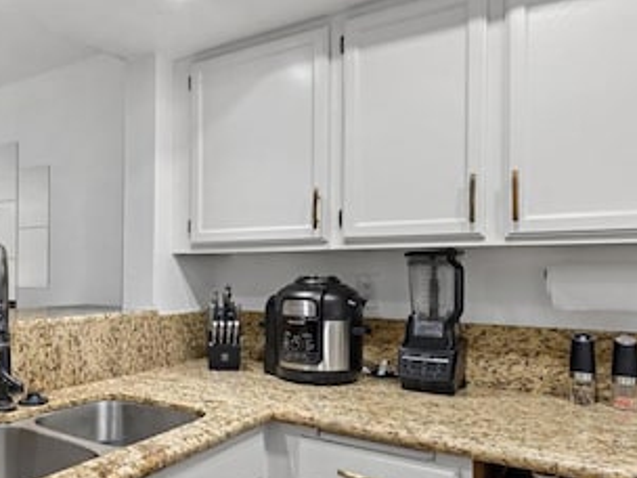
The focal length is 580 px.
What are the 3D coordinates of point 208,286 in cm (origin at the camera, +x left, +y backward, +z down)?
(49, -248, 21)

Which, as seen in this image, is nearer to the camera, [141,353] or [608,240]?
[608,240]

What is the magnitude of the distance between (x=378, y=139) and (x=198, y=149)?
71cm

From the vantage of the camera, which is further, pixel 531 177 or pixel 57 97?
pixel 57 97

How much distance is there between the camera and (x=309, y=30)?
206cm

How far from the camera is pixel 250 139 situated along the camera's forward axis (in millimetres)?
2136

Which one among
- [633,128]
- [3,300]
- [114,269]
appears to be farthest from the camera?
[114,269]

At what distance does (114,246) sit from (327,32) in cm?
129

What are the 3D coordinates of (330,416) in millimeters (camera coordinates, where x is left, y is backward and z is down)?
(-20, -1542, 467)

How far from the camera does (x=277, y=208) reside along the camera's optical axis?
2.08m

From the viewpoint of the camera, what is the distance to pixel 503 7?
1.80 m

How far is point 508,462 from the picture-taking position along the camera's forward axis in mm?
1316

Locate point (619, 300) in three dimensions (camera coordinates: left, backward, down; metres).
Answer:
(-0.80, -1.81, 0.18)

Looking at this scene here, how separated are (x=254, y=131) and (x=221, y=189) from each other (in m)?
0.25

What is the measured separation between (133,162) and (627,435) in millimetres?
1798

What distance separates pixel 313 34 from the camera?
2051mm

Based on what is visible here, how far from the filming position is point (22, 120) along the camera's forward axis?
2922 millimetres

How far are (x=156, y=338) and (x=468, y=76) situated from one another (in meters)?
1.35

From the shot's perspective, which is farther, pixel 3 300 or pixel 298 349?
pixel 298 349

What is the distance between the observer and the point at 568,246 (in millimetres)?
1896

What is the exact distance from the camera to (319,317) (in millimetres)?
1900

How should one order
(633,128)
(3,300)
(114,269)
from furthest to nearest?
(114,269) > (633,128) > (3,300)
